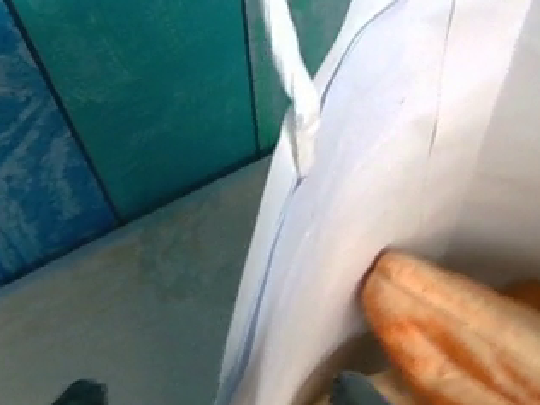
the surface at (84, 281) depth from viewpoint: 364 millimetres
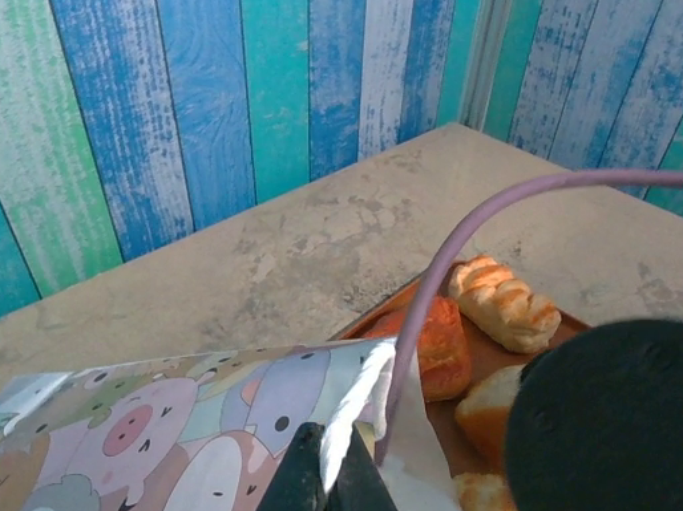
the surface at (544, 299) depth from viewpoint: 493 millimetres
